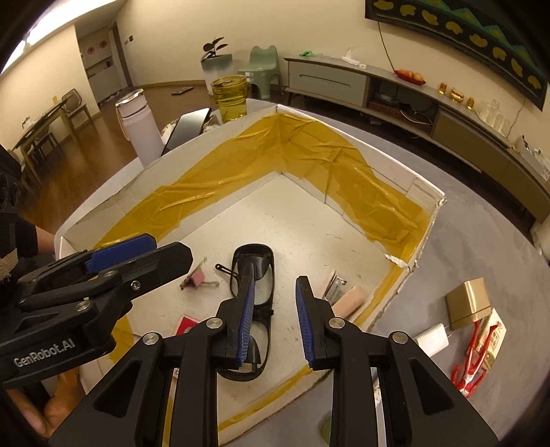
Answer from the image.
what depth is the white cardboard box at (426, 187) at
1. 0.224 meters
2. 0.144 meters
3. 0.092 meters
2. 0.144 meters
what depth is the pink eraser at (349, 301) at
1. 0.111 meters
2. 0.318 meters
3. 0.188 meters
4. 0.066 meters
3. 0.188 meters
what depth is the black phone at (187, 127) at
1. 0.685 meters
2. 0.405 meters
2. 0.405 meters
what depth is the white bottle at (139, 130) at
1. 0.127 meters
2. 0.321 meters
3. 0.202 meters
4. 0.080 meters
2. 0.321 meters
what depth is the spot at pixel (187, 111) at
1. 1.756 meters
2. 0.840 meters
1. 1.756 meters
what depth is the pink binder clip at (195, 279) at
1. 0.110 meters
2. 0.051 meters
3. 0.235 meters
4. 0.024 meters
3. 0.235 meters
